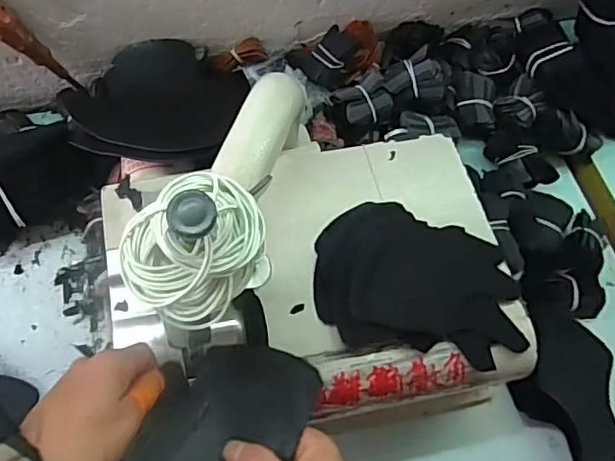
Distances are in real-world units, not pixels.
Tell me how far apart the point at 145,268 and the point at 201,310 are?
34mm

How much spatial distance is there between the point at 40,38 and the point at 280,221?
1.034 feet

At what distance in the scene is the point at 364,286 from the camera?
17.97 inches

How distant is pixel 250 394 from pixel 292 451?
0.048 metres

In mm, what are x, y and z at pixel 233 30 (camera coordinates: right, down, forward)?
(-87, -236, 601)

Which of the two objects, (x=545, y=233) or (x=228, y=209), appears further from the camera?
(x=545, y=233)

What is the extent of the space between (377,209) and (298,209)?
0.069m

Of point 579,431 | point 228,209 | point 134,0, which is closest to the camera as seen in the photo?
point 228,209

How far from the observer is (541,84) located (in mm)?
696

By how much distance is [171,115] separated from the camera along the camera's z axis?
578mm

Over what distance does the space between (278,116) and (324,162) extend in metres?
0.125

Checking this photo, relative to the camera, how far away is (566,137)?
69.8 centimetres

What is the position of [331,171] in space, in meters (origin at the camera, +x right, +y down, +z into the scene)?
(0.020, -0.057, 0.511)

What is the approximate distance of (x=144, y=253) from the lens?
0.870 feet

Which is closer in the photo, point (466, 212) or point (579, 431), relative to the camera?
point (466, 212)

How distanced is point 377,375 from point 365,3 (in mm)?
411

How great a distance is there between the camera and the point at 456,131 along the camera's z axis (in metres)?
0.675

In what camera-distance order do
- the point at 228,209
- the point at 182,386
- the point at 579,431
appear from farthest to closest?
the point at 579,431, the point at 182,386, the point at 228,209

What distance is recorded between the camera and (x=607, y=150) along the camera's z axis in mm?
759

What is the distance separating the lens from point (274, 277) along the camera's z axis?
1.552 ft

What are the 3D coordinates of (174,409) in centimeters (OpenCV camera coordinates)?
(-10.1, 13.0, 41.9)

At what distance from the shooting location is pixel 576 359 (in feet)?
2.004

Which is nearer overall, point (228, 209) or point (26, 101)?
point (228, 209)
